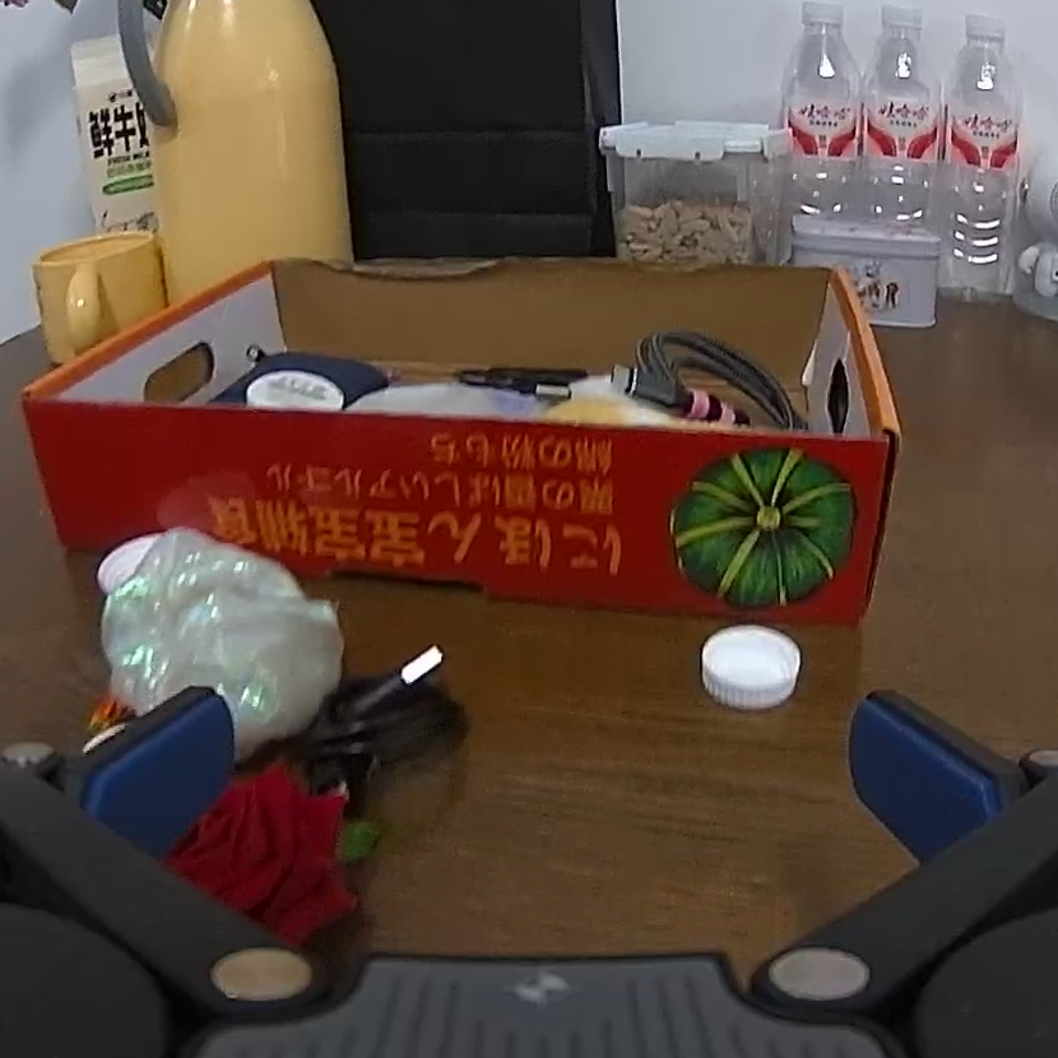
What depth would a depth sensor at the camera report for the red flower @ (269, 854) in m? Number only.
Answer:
0.190
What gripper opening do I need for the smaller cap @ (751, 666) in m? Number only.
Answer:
0.031
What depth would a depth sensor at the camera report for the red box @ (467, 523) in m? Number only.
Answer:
0.317
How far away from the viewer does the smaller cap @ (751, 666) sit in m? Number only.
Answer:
0.277
